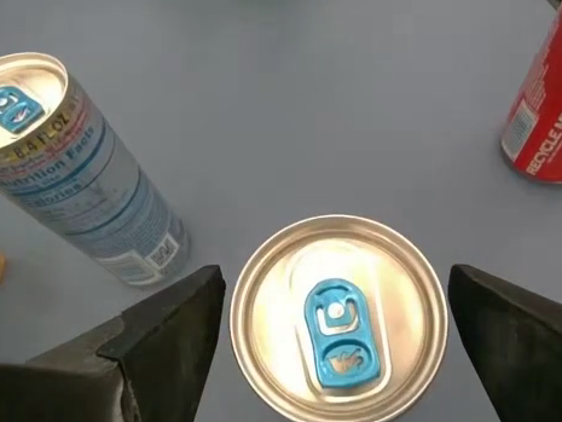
Is pixel (504, 102) located more distant from the camera compared to the slim blue can at (331, 322)?
Yes.
Judge whether pixel (267, 277) lies more than 19 cm away from the camera.
No.
farther from camera: pixel (543, 255) or pixel (133, 200)?
pixel (543, 255)
the depth at pixel (132, 371) (centimetres)? Digits only.
6.2
Camera distance of pixel (277, 400) (centimetres)? Digits only.
8.5
How distant is pixel (45, 331) from the slim blue can at (331, 322) (centimetres)? Digits only.
23.1
Estimate depth: pixel (45, 331). In centimetres, please. Digits only.
25.1
